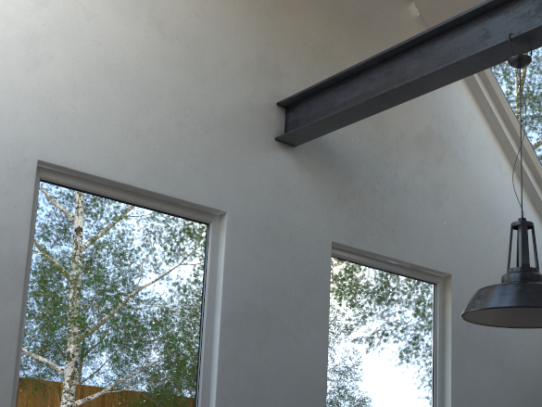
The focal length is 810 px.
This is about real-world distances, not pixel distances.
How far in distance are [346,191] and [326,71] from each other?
67 centimetres

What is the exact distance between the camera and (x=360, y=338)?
4.46 metres

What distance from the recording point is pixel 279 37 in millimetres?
4438

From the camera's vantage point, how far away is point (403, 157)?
16.0 ft

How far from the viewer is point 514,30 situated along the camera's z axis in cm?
328

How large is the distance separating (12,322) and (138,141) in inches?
41.0

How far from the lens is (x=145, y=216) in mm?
3772

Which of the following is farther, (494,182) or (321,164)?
(494,182)

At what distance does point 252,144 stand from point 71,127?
1.00 meters

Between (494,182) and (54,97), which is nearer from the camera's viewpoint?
(54,97)

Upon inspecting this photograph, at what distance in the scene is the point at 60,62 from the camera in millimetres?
3561

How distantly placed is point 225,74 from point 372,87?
76 cm

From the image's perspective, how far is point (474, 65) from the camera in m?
3.42

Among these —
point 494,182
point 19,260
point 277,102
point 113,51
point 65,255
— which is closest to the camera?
point 19,260

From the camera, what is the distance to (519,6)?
10.8 feet

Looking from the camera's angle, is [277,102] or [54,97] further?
[277,102]

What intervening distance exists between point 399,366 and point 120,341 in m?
1.79

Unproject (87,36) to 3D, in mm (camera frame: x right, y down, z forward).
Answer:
(-814, -740, 3677)

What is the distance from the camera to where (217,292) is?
3.87 m

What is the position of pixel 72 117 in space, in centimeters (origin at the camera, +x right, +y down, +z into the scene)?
(-86, -37, 354)

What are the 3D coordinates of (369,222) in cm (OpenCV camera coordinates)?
(54, 11, 458)

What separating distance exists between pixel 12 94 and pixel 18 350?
1.07 meters

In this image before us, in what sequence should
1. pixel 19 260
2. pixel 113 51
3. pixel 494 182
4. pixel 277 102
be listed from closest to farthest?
pixel 19 260
pixel 113 51
pixel 277 102
pixel 494 182
